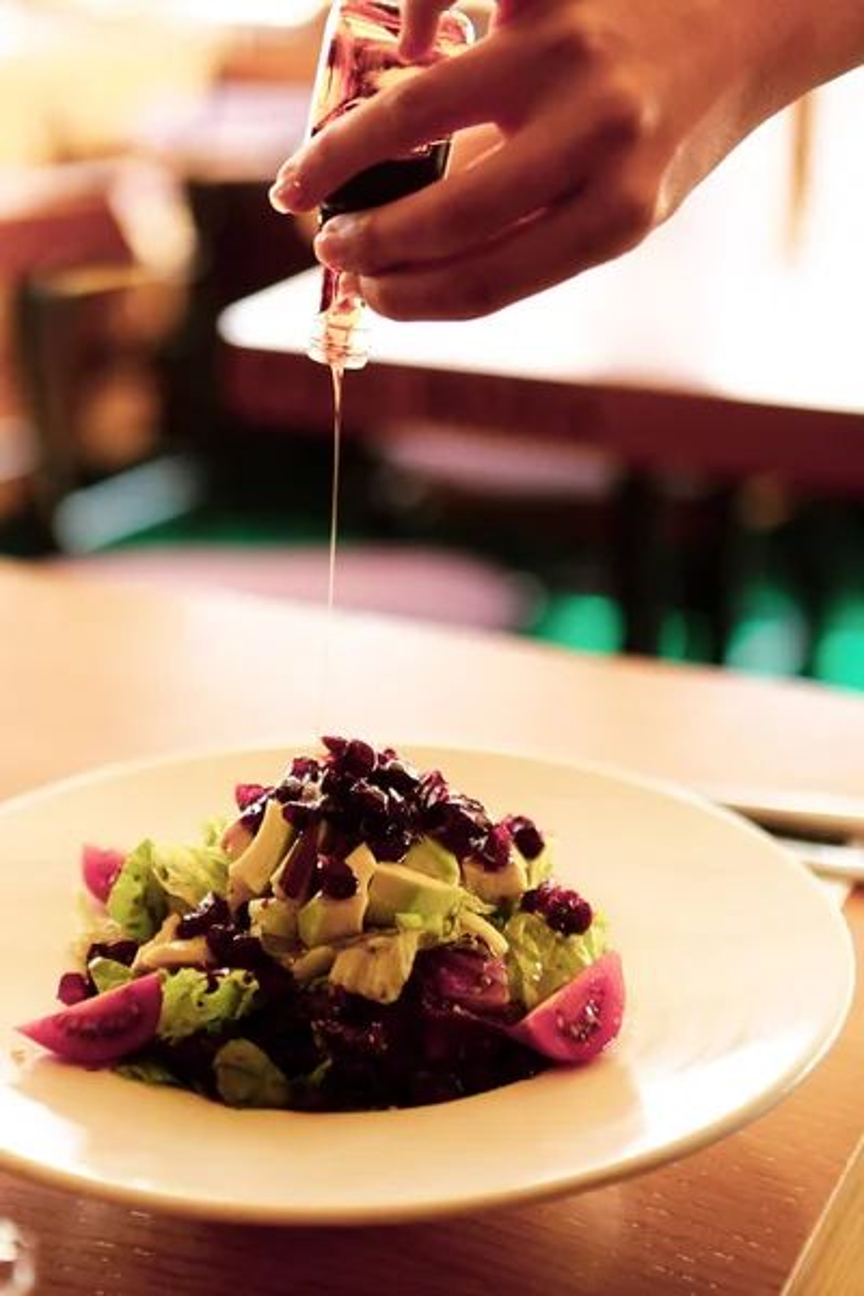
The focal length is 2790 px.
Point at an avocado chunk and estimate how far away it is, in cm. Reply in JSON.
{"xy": [260, 858], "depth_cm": 74.1}
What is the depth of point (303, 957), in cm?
71.9
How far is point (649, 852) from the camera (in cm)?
81.6
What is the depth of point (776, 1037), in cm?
69.5
